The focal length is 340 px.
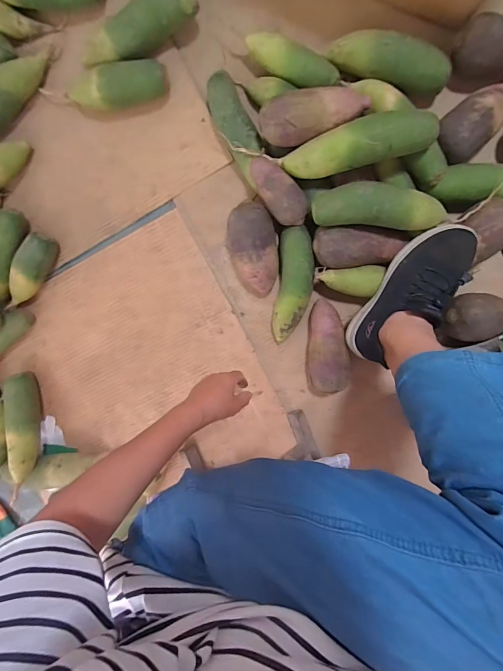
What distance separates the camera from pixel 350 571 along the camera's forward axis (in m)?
0.245

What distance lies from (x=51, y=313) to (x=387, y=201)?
62.8cm

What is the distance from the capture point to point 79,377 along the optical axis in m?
0.678

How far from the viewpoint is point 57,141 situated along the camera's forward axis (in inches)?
24.21

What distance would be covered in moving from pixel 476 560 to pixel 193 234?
1.902 ft

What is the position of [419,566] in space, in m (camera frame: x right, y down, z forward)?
(0.113, 0.156, 0.229)

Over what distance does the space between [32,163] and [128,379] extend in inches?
17.24

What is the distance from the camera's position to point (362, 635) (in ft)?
0.747

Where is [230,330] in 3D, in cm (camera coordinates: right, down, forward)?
(-4.1, -0.9, 64.9)

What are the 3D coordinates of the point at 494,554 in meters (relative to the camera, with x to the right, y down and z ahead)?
(0.155, 0.139, 0.216)

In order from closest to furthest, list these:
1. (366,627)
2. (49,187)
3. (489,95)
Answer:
(366,627) < (489,95) < (49,187)

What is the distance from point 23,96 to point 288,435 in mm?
787

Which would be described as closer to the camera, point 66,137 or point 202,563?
point 202,563

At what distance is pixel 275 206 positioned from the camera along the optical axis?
53.7 centimetres

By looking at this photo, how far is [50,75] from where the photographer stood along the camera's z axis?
1.973ft

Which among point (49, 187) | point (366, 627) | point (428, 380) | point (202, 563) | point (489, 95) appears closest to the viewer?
point (366, 627)

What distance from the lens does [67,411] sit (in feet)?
2.272

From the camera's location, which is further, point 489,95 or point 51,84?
point 51,84

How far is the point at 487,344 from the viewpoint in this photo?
0.543m

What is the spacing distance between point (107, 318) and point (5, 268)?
0.196 m

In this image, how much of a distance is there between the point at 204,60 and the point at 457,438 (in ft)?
2.171

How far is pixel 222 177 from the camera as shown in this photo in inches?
23.70

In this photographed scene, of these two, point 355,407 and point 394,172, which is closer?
point 394,172
